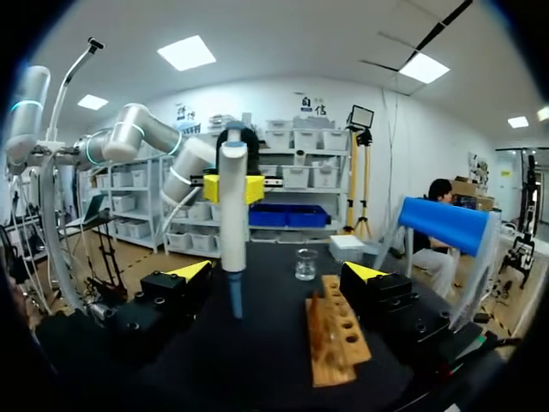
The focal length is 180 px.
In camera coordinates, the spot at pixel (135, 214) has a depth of 2.17m.
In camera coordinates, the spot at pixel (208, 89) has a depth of 2.36m.
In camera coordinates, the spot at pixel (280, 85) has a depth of 2.29m.
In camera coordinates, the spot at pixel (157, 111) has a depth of 2.44m.
